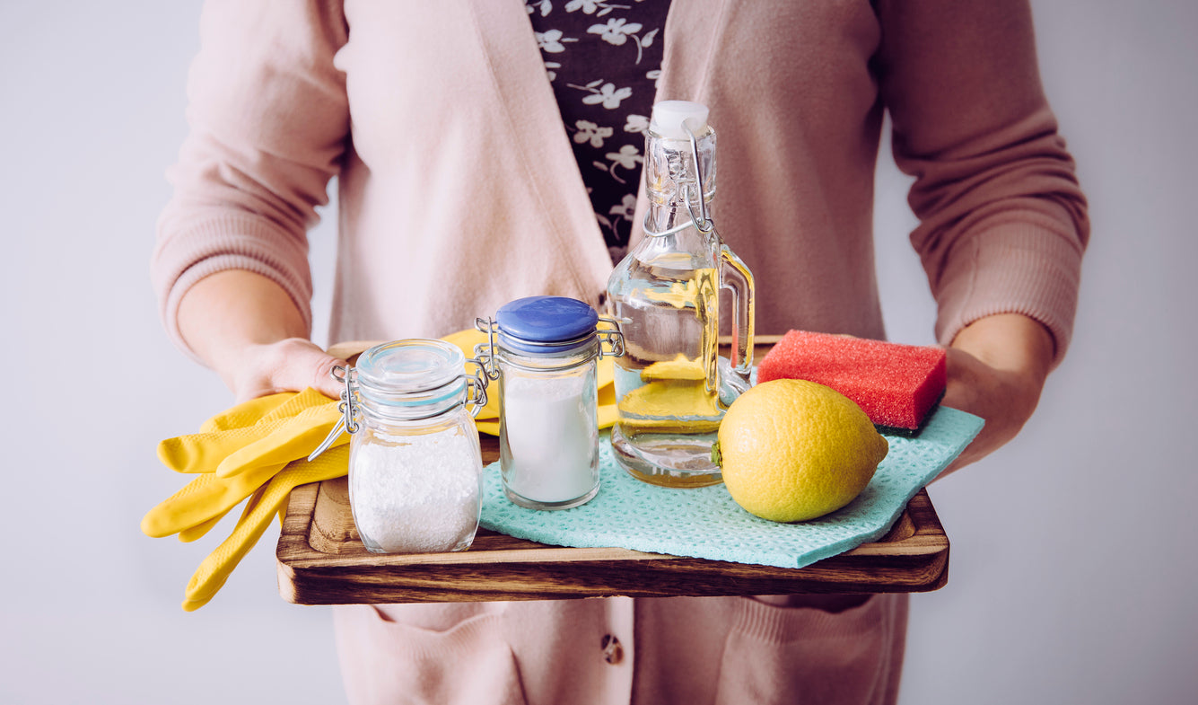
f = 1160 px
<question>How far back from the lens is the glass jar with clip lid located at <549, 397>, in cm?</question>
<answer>58.9 cm</answer>
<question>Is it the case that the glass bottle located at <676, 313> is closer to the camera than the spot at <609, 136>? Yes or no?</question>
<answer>yes</answer>
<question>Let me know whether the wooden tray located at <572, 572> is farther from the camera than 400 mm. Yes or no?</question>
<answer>yes</answer>
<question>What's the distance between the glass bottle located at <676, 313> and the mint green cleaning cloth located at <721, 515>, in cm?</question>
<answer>11.0 cm</answer>
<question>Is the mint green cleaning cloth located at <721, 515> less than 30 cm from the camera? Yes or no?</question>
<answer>no</answer>
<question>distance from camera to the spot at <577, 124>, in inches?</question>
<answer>32.6 in</answer>
